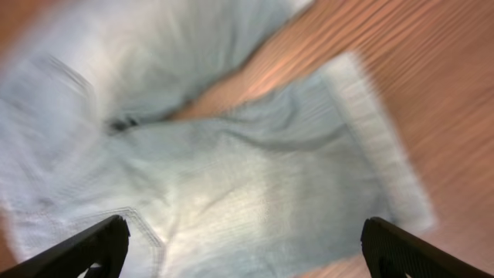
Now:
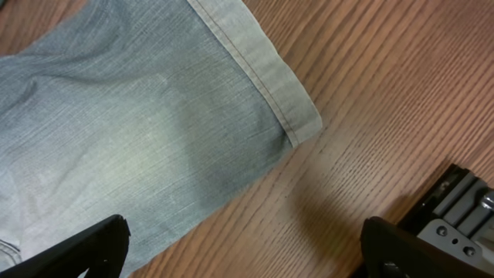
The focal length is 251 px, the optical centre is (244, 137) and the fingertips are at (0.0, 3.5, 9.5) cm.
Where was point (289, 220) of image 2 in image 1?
out of view
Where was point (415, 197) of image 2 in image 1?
out of view
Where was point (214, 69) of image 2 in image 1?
[348, 158]
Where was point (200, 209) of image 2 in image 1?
[304, 262]
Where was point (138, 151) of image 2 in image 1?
[269, 201]
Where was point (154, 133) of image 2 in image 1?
[286, 191]
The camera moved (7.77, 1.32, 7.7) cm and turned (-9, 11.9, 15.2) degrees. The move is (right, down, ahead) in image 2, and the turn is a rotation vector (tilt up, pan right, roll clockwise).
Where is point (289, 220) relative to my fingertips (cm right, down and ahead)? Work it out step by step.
In image 1: out of view, so can't triangulate
Depth by eye: about 25.3 cm
Right of the camera = (x - centre x) * depth / focal length = (289 - 244) * 25.3 / 251 = 4.5 cm
Down from the camera = (y - centre y) * depth / focal length = (220 - 137) * 25.3 / 251 = 8.4 cm
Offset = (right, down, depth) - fingertips = (4.5, 8.4, 25.3) - (0.0, 3.5, 9.5) = (4.5, 4.9, 15.8) cm
Is that point where the fingertips would close? no
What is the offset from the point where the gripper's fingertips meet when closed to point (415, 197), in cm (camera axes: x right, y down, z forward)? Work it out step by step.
In image 1: out of view, so can't triangulate
Depth by eye: about 25.5 cm
Right of the camera: about 17.6 cm
Down from the camera: about 6.1 cm
Offset = (right, down, depth) - fingertips = (17.6, 6.1, 25.5) - (0.0, 3.5, 9.5) = (17.6, 2.6, 16.0) cm
Is that point where the fingertips would close? no
